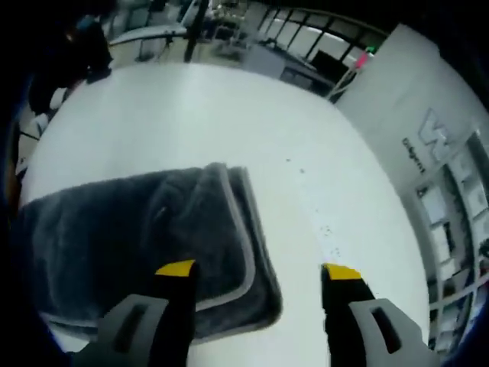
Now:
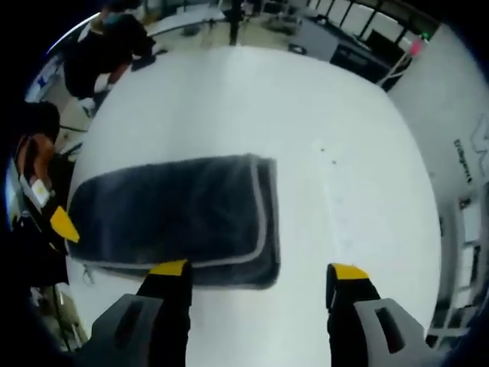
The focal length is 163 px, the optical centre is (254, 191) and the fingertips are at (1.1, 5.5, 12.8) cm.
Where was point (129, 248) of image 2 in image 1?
[81, 294]
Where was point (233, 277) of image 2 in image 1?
[223, 321]
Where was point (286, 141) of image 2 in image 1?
[252, 151]
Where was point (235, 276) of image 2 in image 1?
[226, 319]
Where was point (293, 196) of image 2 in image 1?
[271, 209]
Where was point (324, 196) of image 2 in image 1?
[301, 205]
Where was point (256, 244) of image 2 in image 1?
[244, 273]
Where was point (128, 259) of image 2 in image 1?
[81, 311]
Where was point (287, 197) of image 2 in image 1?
[266, 210]
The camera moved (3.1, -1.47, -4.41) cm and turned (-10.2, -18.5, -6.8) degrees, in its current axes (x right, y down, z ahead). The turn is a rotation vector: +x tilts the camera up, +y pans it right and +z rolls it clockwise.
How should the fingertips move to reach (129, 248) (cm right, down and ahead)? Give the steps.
Same point in image 1: (81, 294)
Lens distortion: too large to triangulate
Estimated depth ≈ 16.5 cm
Right of the camera ≈ -17.3 cm
Down from the camera ≈ 8.0 cm
From the fingertips = (right, down, depth) - fingertips = (-17.3, 8.0, 16.5) - (1.1, 5.5, 12.8) = (-18.4, 2.5, 3.7) cm
Between the fingers? no
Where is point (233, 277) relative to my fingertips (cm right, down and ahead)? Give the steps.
Same point in image 1: (223, 321)
Lens distortion: too large to triangulate
Estimated depth ≈ 19.5 cm
Right of the camera ≈ -2.8 cm
Down from the camera ≈ 11.6 cm
From the fingertips = (right, down, depth) - fingertips = (-2.8, 11.6, 19.5) - (1.1, 5.5, 12.8) = (-3.9, 6.1, 6.7) cm
Between the fingers? no
